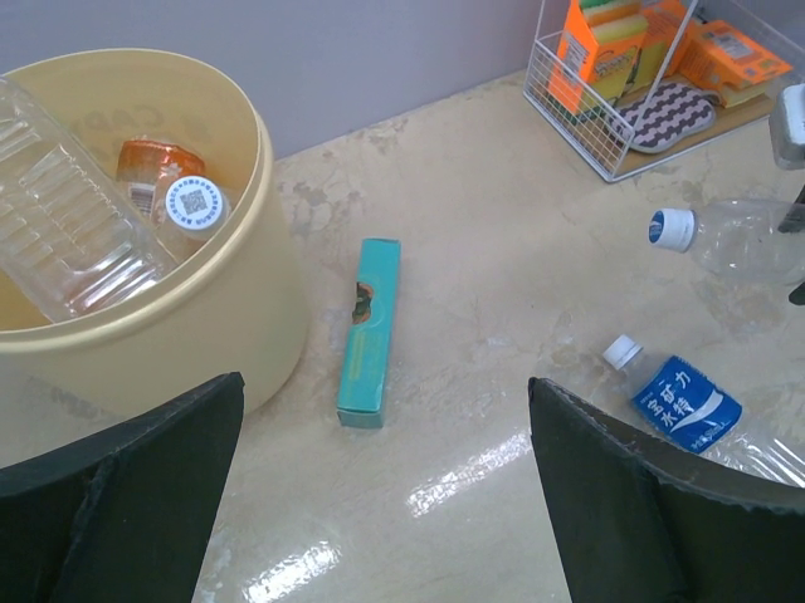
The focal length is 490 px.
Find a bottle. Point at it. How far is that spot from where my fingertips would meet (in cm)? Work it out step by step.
Where the fingertips would meet: at (383, 386), depth ≈ 14.8 cm
Bottle: at (747, 239), depth ≈ 34.5 cm
Forward = object depth - fingertip depth = 34.5 - 14.8 = 19.7 cm
Right of the fingertips ≈ 24.8 cm
Down from the fingertips ≈ -7.2 cm
Straight-line distance = √(forward² + right² + down²) = √(19.7² + 24.8² + (-7.2)²) = 32.5 cm
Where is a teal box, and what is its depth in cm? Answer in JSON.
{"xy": [361, 373], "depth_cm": 44.2}
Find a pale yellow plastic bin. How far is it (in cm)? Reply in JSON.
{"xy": [230, 310], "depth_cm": 31.6}
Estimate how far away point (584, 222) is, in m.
0.588
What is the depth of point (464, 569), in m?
0.407
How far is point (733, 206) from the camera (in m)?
0.350
